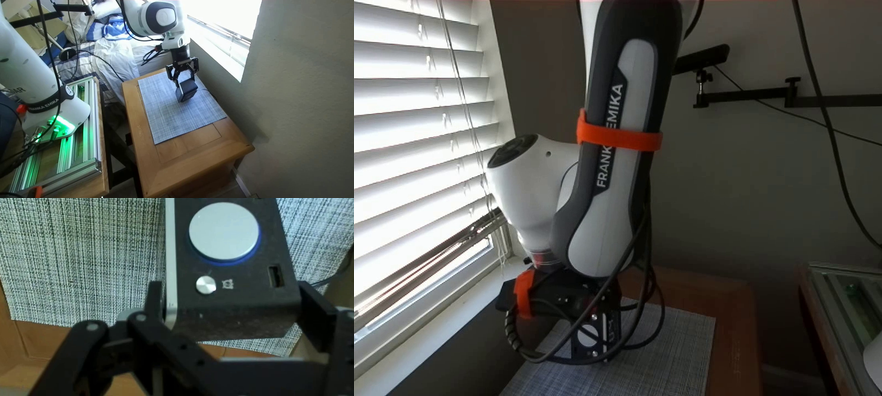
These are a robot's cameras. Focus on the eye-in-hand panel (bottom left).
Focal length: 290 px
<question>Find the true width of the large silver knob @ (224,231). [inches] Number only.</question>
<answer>1.5</answer>
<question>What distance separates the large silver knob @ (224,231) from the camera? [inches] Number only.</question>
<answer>6.2</answer>
